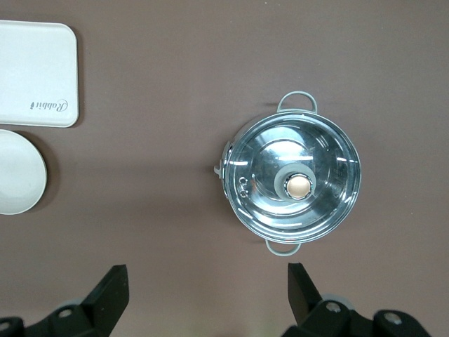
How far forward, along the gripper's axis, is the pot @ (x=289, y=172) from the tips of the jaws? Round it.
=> Approx. 0.29 metres.
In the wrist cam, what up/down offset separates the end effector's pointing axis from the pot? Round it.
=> 0.02 metres up.
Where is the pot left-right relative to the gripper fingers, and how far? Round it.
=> 0.12 metres to the right.
